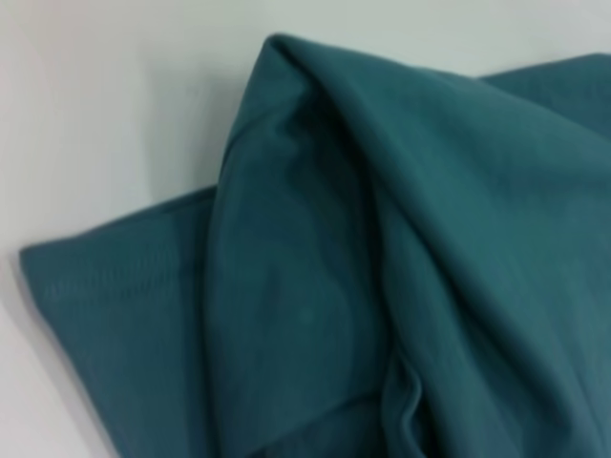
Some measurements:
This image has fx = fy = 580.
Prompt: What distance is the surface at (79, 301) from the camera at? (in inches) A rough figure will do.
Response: approx. 7 inches

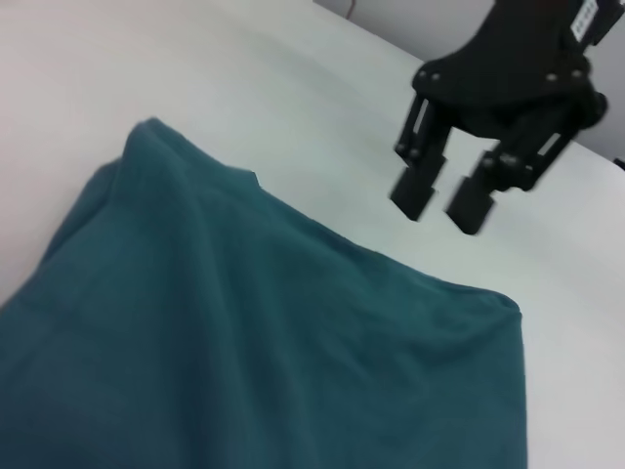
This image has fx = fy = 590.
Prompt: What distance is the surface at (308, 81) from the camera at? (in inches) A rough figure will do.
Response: approx. 23 inches

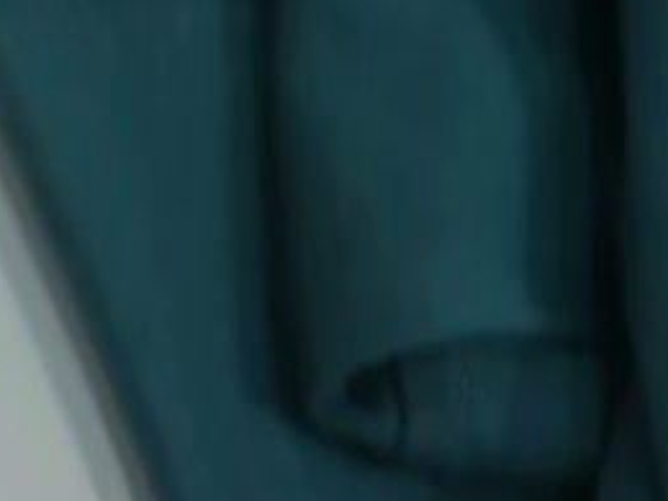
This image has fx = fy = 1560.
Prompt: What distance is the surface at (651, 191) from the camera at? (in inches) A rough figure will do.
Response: approx. 9 inches

